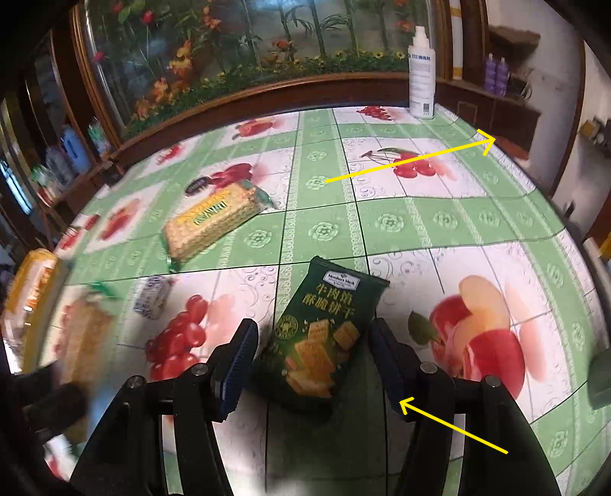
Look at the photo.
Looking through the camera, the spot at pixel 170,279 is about one hundred seventy-two millimetres away.
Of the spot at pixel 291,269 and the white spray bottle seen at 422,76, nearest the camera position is the spot at pixel 291,269.
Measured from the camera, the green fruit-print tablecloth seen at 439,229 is one hundred sixty-two millimetres away.
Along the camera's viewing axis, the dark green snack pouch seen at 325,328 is one hundred twenty-one millimetres out.
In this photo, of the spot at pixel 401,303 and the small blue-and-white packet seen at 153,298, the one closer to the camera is the spot at pixel 401,303.
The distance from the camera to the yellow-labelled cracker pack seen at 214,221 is one hundred seventy-seven millimetres.
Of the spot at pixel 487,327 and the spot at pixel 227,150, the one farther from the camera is the spot at pixel 227,150.
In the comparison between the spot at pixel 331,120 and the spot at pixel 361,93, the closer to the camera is the spot at pixel 331,120.
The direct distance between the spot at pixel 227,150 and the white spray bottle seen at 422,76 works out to three hundred thirty-five millimetres.
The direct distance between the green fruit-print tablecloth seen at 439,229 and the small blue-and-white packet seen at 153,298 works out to two hundred thirty-eight millimetres.
